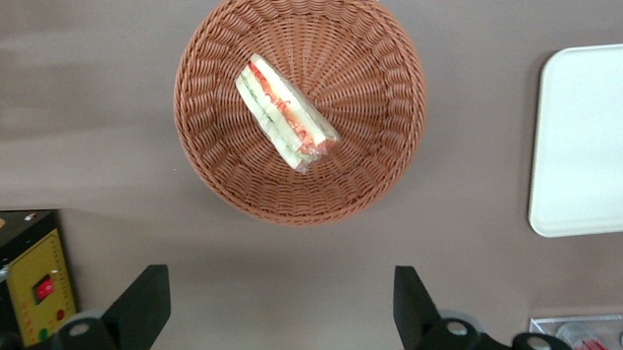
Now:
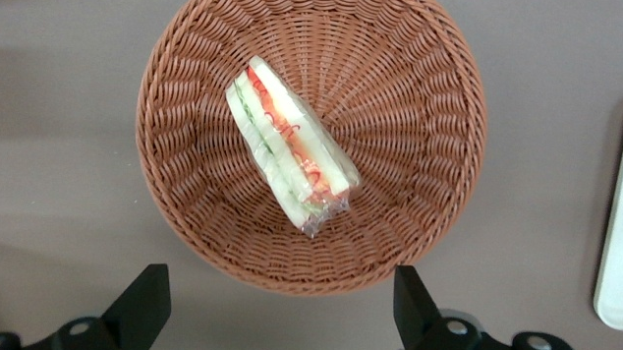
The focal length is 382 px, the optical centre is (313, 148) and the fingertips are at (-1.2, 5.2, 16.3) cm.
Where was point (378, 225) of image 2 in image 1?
[357, 171]
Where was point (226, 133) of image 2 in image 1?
[238, 112]
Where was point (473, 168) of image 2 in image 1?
[419, 122]
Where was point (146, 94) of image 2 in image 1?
[180, 88]
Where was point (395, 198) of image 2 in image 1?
[368, 150]
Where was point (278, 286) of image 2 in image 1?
[286, 220]
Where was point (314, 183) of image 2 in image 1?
[303, 138]
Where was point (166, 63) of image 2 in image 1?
[192, 64]
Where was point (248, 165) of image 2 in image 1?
[256, 134]
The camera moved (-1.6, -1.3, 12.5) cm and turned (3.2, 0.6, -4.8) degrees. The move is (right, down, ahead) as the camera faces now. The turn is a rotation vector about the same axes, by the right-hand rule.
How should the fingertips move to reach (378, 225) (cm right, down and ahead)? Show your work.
In image 1: (357, 171)
Lens distortion: small
With the camera's turn undone = (357, 171) rotated by (-3.2, -0.6, 4.8) degrees = (350, 196)
Parallax in y = 196 − 225 = -29 px
Pixels from centre = 196 − 148 = 48 px
Depth = (focal length × move down − pixels from centre × move ahead) / parallax = (382 × (-1.3) − 48 × 12.5) / (-29) = (-496.6 − 600) / (-29) = -1096.6 / (-29) = 37.8 cm
Right of the camera = (x − centre x) × depth / focal length = (378 − 313) × 37.8 / 382 = 6.4 cm
Down from the camera = (y − centre y) × depth / focal length = (225 − 148) × 37.8 / 382 = 7.6 cm
Offset = (right, down, depth) − fingertips = (6.4, 7.6, 37.8) − (-1.2, 5.2, 16.3) = (7.6, 2.4, 21.5) cm
Would closing now pinch that exact spot? no
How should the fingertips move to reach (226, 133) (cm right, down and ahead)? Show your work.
In image 1: (238, 112)
Lens distortion: small, but there's too little parallax to triangulate reliably
Depth by eye ≈ 35.6 cm
Right of the camera = (x − centre x) × depth / focal length = (226 − 313) × 35.6 / 382 = -8.1 cm
Down from the camera = (y − centre y) × depth / focal length = (133 − 148) × 35.6 / 382 = -1.4 cm
Offset = (right, down, depth) − fingertips = (-8.1, -1.4, 35.6) − (-1.2, 5.2, 16.3) = (-6.9, -6.6, 19.3) cm
Would closing now pinch that exact spot? no
